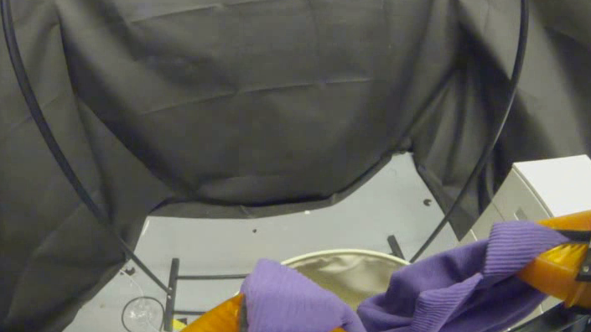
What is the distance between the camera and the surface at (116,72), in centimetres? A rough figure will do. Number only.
73
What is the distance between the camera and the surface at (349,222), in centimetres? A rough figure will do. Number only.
124
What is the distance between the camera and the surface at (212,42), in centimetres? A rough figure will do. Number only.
76
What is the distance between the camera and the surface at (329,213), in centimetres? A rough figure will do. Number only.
129
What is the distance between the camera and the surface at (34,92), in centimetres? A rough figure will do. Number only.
54
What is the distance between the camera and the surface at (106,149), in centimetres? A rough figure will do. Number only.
89
